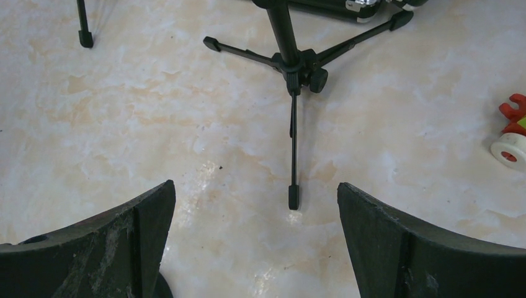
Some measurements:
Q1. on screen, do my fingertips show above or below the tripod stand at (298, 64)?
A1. Below

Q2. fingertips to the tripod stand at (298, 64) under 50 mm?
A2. No

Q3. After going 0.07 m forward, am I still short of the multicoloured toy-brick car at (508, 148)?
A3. No

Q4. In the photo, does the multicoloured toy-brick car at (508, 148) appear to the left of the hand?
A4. No

